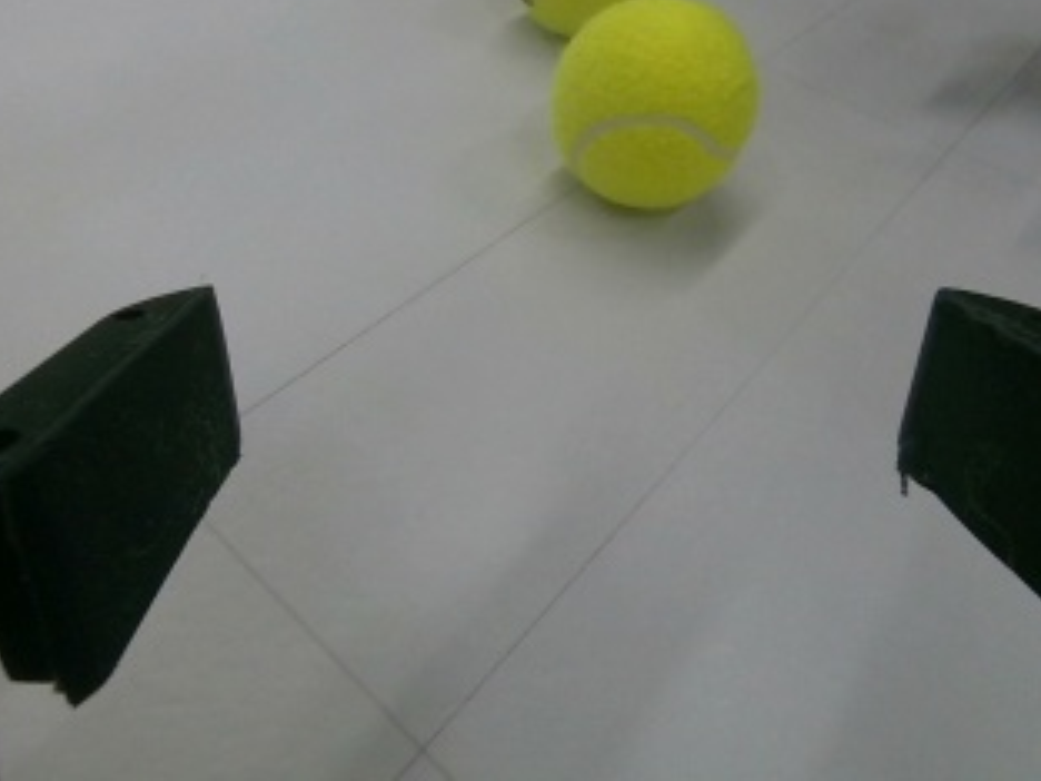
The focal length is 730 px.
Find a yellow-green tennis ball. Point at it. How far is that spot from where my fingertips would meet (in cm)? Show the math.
Where the fingertips would meet: at (555, 348), depth ≈ 10.8 cm
Yellow-green tennis ball: at (658, 78), depth ≈ 20.9 cm
Forward = object depth - fingertip depth = 20.9 - 10.8 = 10.1 cm
Right of the fingertips ≈ 3.5 cm
Down from the fingertips ≈ -8.3 cm
Straight-line distance = √(forward² + right² + down²) = √(10.1² + 3.5² + (-8.3)²) = 13.5 cm
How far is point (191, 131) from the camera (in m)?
0.265
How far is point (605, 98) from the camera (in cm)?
21.6
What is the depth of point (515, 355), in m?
0.208
